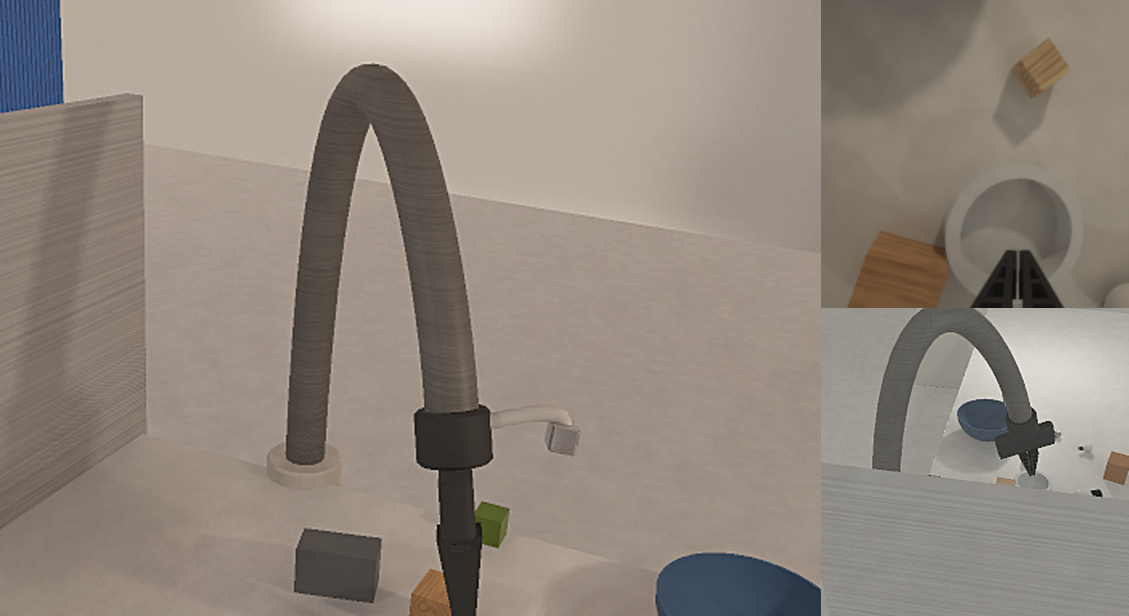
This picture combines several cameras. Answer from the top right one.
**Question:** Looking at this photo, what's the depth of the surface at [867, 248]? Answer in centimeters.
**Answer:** 20.0 centimeters.

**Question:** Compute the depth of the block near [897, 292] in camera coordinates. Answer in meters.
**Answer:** 0.159 meters.

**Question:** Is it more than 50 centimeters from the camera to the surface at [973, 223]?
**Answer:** No.

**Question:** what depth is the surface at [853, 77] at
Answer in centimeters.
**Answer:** 19.7 centimeters.

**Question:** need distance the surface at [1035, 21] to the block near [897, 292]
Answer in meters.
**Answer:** 0.193 meters.

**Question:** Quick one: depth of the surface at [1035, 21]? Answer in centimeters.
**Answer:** 21.1 centimeters.

